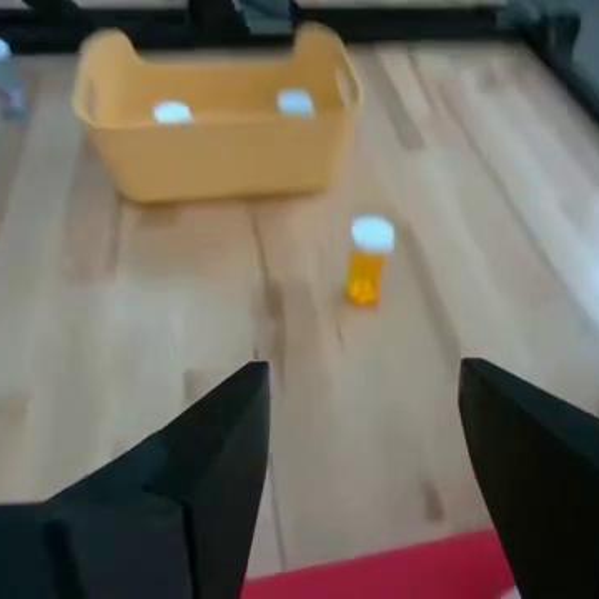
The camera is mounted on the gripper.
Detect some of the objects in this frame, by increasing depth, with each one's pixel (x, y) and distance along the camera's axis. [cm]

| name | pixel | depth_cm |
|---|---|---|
| orange pill bottle | [371, 237] | 32.5 |
| clear bottle white cap | [370, 233] | 32.5 |
| yellow plastic bin | [175, 128] | 35.8 |
| clear bottle white cap | [170, 112] | 38.8 |
| clear bottle white cap | [290, 100] | 40.9 |

